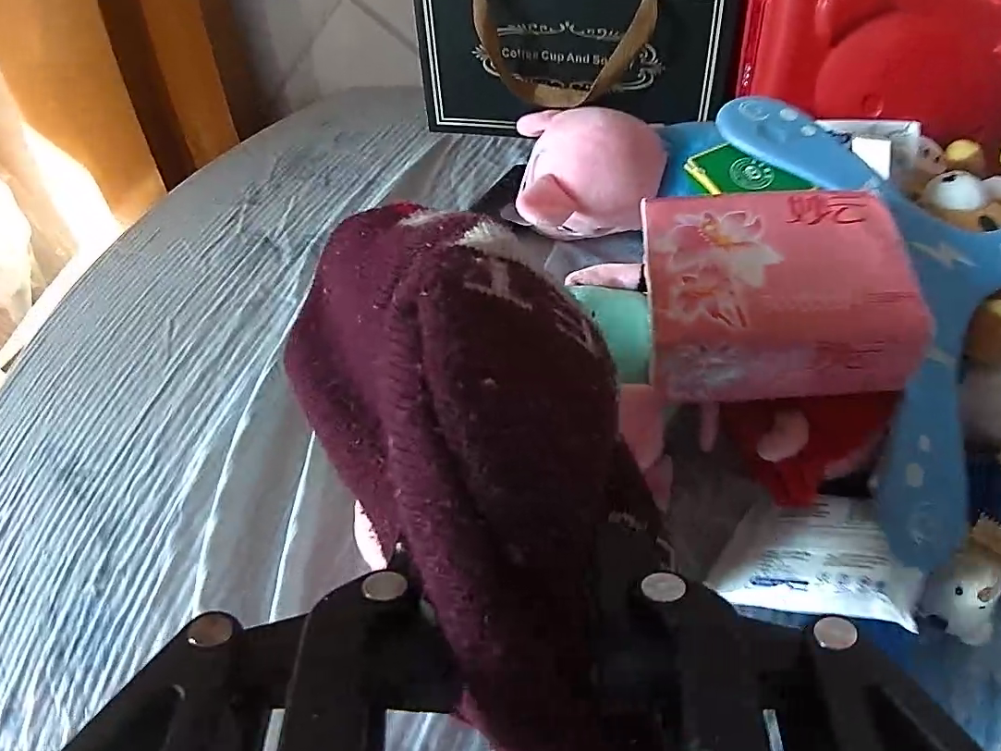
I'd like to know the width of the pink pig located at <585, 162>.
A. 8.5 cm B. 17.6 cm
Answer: A. 8.5 cm
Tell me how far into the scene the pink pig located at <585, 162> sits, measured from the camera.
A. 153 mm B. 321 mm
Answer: B. 321 mm
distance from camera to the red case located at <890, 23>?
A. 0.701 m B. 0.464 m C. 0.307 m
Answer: C. 0.307 m
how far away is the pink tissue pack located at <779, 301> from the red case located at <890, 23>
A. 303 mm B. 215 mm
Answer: A. 303 mm
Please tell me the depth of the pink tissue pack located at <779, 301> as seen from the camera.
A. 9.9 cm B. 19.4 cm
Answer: B. 19.4 cm
